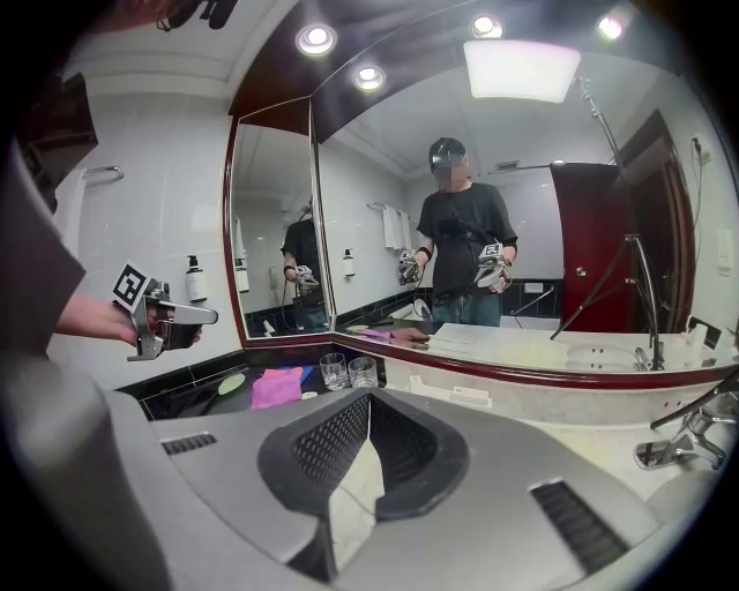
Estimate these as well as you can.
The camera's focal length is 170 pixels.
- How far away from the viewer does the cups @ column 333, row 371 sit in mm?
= 481
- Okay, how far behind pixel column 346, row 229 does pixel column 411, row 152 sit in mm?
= 226
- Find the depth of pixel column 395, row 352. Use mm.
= 449
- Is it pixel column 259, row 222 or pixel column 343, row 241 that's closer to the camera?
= pixel column 343, row 241
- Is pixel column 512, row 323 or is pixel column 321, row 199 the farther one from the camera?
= pixel column 512, row 323
